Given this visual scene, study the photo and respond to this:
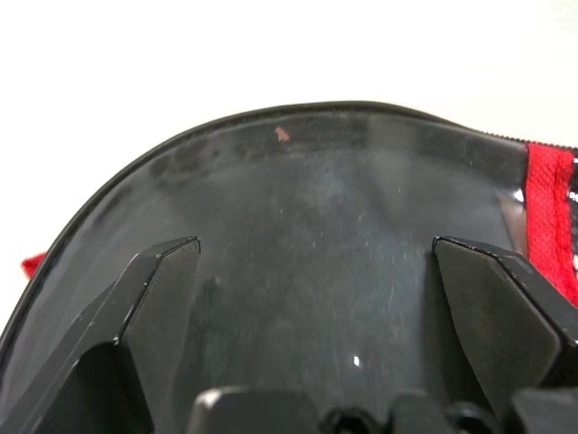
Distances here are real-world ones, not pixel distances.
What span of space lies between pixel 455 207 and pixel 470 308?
0.127 feet

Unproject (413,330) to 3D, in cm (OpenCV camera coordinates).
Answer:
(3.4, 3.1, 9.7)

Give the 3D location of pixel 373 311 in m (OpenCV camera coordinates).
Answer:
(0.024, 0.026, 0.100)

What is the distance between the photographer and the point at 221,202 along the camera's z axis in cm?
12.3

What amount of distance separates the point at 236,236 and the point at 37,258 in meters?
0.086

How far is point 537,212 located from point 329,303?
69 millimetres

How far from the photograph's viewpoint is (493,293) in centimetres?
7.5

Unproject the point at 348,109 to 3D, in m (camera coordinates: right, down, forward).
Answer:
(0.021, -0.039, 0.127)

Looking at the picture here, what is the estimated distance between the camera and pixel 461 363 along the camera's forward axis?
92 millimetres

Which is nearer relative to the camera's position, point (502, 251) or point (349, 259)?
point (502, 251)

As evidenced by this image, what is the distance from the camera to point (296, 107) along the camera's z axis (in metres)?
0.130

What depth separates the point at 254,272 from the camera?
108 mm

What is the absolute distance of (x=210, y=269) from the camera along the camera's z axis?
0.110m

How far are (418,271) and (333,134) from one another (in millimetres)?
55

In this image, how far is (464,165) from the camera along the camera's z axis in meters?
0.117

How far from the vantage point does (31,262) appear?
13.8 cm

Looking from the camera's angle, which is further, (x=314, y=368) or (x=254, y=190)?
(x=254, y=190)

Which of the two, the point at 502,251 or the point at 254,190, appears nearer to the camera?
the point at 502,251

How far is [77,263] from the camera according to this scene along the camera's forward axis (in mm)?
112

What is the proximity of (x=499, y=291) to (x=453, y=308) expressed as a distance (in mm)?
22

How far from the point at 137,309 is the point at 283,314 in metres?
0.046
